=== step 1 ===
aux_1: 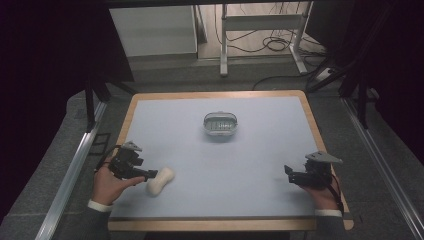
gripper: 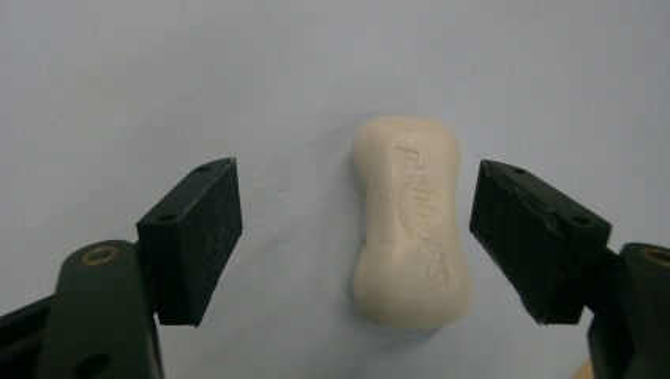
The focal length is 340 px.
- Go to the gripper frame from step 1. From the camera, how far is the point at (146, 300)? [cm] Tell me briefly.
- Somewhere near 6.0cm.
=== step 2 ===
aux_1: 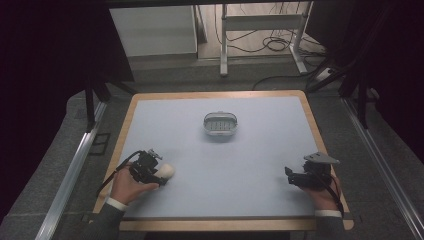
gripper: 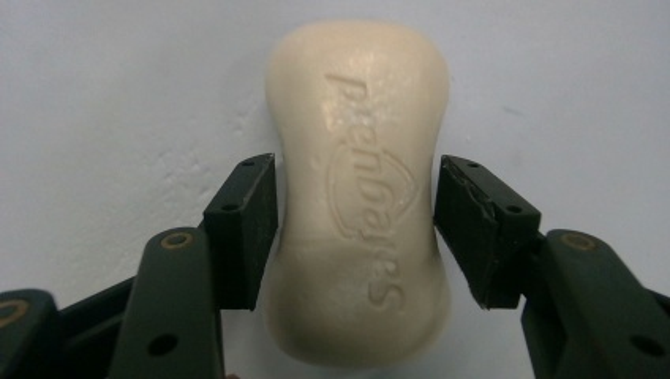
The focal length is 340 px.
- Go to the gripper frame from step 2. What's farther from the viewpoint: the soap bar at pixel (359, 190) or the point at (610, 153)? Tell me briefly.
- It would be the point at (610, 153).
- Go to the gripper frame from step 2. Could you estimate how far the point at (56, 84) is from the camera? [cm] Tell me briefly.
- Roughly 10.7cm.
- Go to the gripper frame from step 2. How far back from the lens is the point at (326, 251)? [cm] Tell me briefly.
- I'd say 8.3cm.
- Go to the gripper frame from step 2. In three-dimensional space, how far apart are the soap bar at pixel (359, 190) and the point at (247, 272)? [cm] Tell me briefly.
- It comes to 3.2cm.
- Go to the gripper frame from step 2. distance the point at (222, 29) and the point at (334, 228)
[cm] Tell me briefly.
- Around 7.8cm.
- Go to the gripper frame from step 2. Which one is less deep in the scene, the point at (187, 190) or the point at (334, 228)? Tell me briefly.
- Going with the point at (334, 228).
